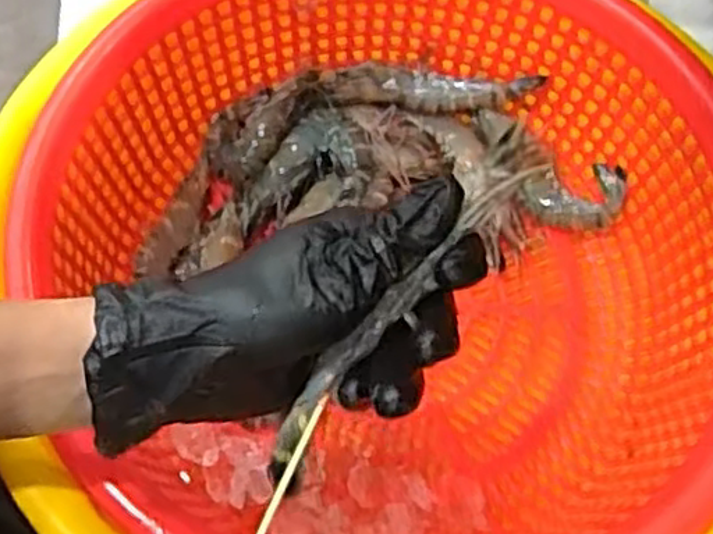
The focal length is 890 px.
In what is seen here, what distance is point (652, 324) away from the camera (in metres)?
0.536

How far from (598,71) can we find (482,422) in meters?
0.220

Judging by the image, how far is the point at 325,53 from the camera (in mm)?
589

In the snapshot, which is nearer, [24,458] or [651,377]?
[24,458]

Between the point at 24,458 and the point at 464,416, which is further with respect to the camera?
the point at 464,416

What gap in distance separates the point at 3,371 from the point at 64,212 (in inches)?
6.71

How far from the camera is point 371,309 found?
0.331m

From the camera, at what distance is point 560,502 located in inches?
19.62

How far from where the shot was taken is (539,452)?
0.527 m

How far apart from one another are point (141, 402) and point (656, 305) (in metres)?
0.330

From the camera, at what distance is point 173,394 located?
32.4 centimetres

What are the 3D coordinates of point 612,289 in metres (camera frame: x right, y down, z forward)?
(0.157, 0.013, 0.566)

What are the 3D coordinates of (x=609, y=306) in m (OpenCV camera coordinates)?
(0.154, 0.023, 0.563)

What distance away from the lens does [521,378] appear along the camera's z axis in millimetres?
546

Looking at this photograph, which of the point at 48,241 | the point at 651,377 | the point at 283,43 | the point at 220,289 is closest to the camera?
the point at 220,289

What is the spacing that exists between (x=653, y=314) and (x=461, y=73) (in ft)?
0.649

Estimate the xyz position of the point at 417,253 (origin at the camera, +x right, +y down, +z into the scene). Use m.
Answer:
(0.022, -0.005, 0.328)

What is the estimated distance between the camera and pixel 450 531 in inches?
19.51

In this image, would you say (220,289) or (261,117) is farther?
(261,117)

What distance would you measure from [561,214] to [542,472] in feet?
0.514

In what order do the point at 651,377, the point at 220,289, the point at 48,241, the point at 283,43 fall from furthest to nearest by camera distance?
the point at 283,43 > the point at 651,377 > the point at 48,241 > the point at 220,289

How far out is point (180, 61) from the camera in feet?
1.747

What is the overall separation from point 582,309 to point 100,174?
30.4 centimetres
